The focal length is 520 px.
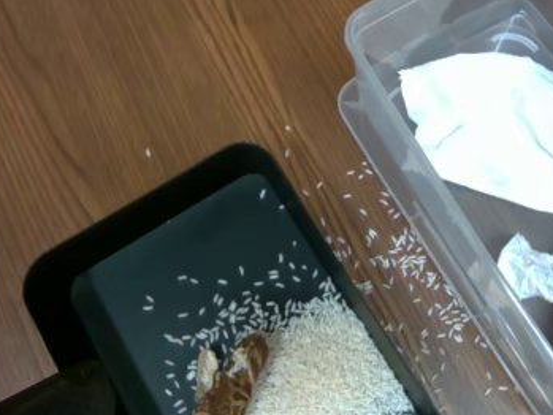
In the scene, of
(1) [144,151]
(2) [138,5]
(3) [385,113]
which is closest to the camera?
(3) [385,113]

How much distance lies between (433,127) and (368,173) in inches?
2.41

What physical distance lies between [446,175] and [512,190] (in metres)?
0.051

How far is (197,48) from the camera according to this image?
443 mm

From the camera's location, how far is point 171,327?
0.384 meters

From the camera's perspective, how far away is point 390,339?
35.5 cm

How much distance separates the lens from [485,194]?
37.9 centimetres

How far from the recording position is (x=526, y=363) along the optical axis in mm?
334

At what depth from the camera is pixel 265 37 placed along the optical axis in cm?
43.9

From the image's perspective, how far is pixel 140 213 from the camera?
0.394 meters

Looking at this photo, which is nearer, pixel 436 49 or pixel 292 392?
pixel 292 392

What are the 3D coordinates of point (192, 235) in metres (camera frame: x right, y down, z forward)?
(-0.060, 0.021, 0.399)

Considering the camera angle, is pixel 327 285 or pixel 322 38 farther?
pixel 322 38

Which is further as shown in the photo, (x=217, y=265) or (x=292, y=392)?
(x=217, y=265)

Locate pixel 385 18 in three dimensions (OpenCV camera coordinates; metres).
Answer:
(0.068, -0.118, 0.314)

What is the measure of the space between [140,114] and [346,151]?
16.7cm

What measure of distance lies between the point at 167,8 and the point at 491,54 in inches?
10.79

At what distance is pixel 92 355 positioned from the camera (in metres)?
0.386

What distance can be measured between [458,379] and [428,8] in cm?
26.1

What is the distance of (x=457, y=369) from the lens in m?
0.351

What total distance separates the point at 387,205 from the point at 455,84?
4.27 inches

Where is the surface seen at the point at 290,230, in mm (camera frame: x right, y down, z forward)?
(12, 17, 390)

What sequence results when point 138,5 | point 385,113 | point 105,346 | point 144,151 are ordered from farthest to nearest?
point 138,5 > point 144,151 > point 105,346 > point 385,113
